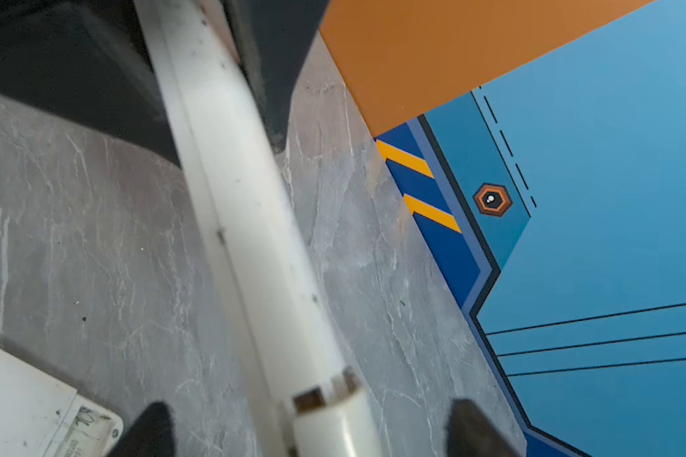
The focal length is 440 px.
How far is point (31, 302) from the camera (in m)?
0.243
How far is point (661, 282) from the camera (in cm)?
52.0
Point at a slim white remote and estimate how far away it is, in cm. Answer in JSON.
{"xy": [240, 199], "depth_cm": 7.5}
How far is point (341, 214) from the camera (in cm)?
49.6
